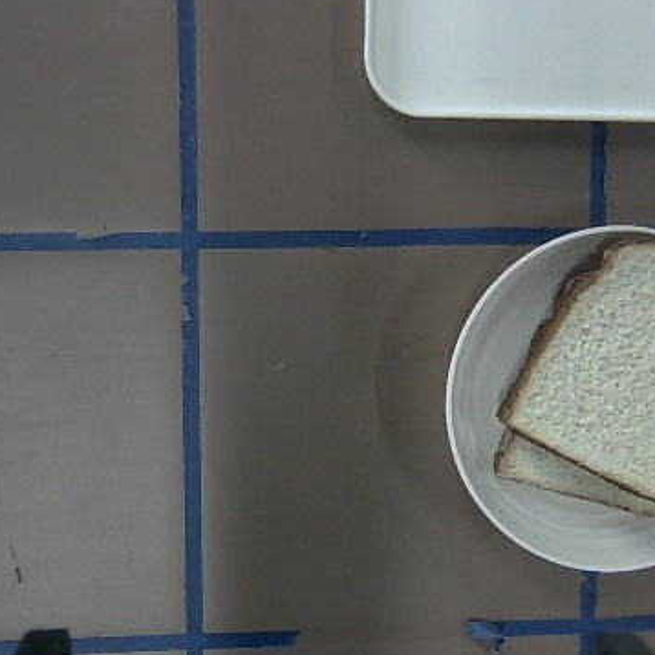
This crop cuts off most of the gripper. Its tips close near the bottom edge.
TCP advance needed to reach the bread located at (637, 366) (centimetres): 30.9
the bread located at (637, 366) left-right offset from the gripper axis (centimetres; count left as positive): -19.3
Up/down (gripper camera) from the tool axis to the bread located at (637, 366): up
